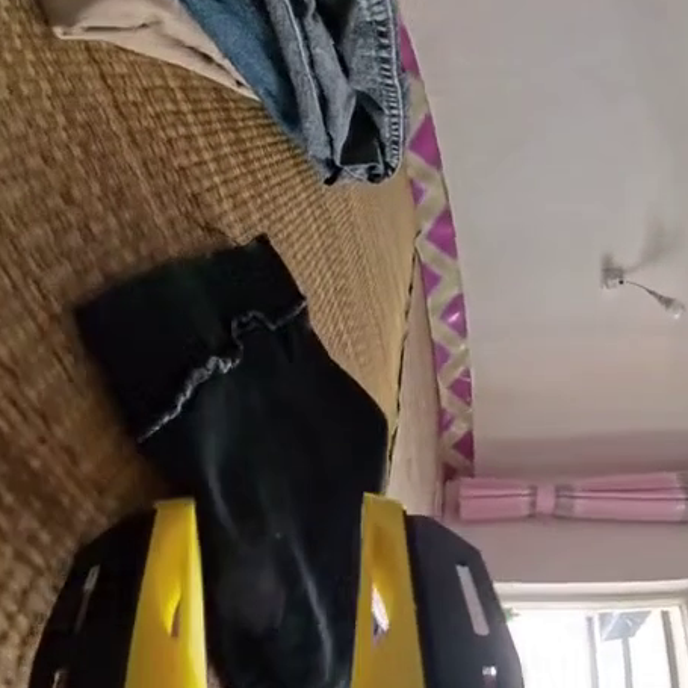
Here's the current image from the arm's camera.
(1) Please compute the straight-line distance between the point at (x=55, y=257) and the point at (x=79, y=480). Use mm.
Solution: About 89 millimetres.
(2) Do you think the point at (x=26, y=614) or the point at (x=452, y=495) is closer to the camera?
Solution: The point at (x=26, y=614).
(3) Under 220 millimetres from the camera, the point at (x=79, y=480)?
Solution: Yep.
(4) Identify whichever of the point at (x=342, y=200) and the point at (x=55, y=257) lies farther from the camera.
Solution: The point at (x=342, y=200).
